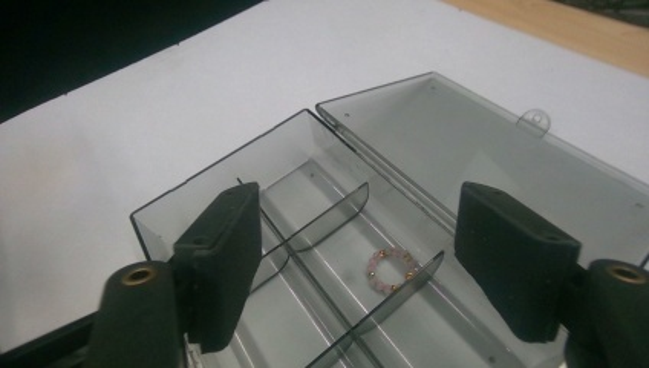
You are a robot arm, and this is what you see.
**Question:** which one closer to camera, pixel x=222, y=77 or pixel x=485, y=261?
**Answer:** pixel x=485, y=261

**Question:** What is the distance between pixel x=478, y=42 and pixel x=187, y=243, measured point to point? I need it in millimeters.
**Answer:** 333

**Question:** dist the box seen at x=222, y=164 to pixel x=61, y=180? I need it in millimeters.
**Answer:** 180

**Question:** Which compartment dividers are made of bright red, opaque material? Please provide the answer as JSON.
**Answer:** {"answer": "None of them; the visible dividers are transparent with a greyish tint."}

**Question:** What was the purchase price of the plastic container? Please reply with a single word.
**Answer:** Unknown

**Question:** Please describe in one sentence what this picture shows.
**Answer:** The picture shows an open, transparent plastic box with divided compartments on a white surface, holding a small beaded ring, with two dark gripper fingers in the foreground.

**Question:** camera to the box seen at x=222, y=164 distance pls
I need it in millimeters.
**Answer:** 203

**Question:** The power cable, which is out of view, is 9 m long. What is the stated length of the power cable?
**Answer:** The power cable is stated to be 9 m long.

